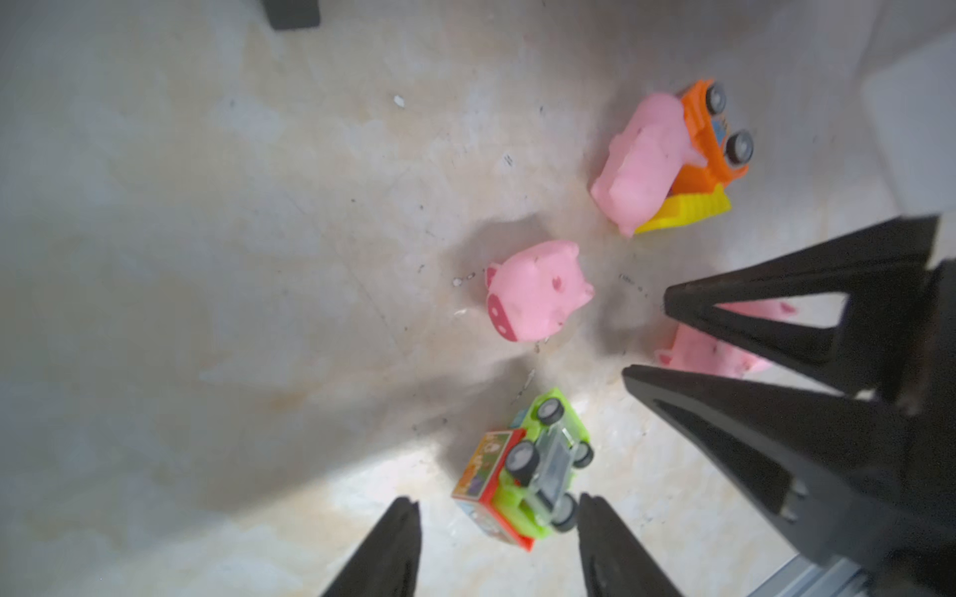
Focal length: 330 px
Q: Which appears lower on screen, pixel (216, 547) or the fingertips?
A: pixel (216, 547)
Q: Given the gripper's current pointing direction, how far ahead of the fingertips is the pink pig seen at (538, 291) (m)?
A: around 0.044 m
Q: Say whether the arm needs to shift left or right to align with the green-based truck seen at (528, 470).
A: right
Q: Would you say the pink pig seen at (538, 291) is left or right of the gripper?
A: right
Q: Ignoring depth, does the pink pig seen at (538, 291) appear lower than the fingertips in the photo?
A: no
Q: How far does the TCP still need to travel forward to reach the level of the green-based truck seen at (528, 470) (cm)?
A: around 1.1 cm
